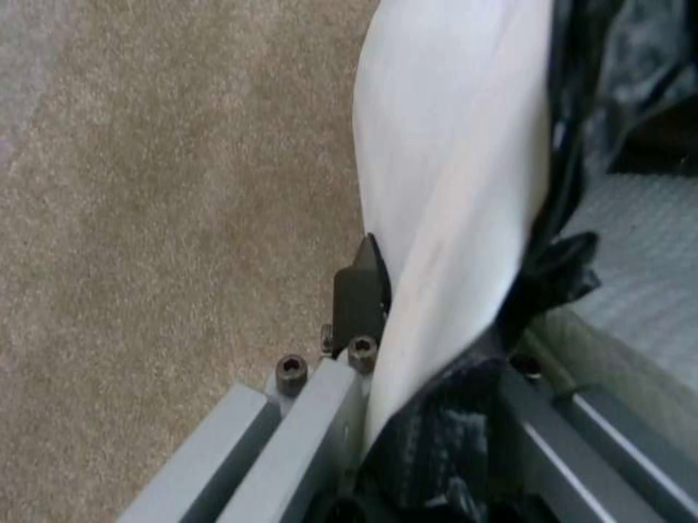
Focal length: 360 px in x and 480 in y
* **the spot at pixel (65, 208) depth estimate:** 10 inches
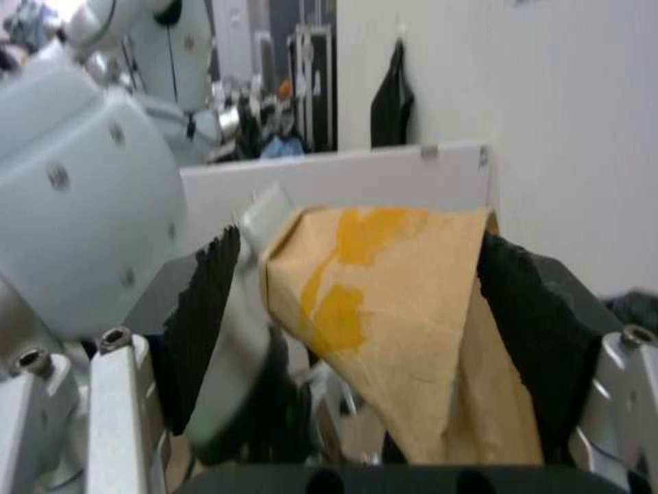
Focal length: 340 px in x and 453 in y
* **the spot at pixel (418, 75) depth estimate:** 45 inches
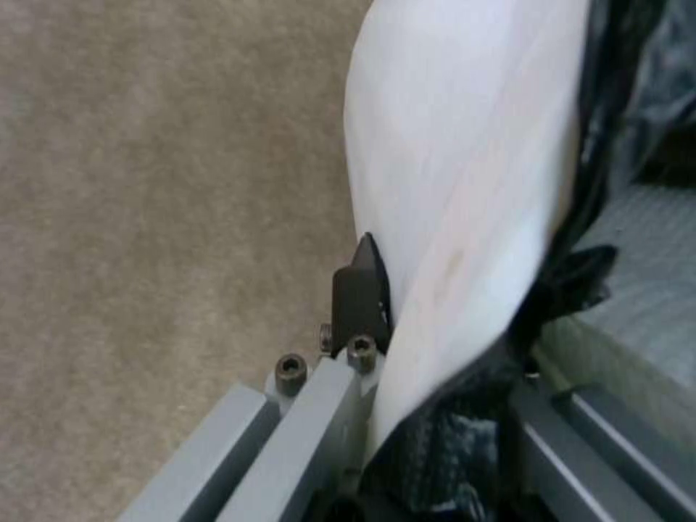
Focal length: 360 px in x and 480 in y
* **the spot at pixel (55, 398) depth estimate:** 11 inches
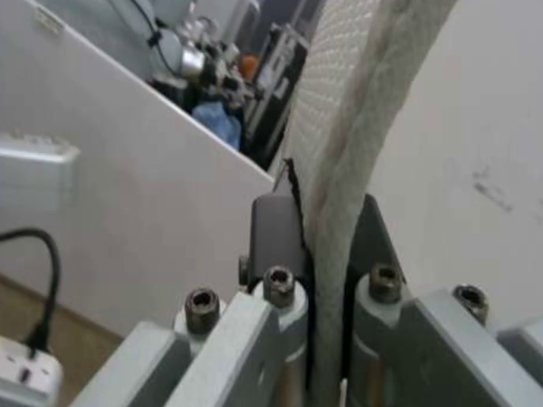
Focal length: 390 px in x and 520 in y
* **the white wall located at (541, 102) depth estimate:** 33 inches
